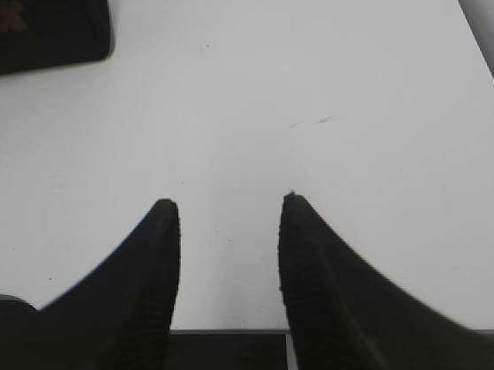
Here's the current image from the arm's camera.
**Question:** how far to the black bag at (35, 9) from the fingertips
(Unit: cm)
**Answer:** Something like 28.6 cm.

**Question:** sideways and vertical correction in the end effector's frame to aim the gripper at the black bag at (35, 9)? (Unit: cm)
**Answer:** The gripper should go 14.3 cm to the left and 2.9 cm up.

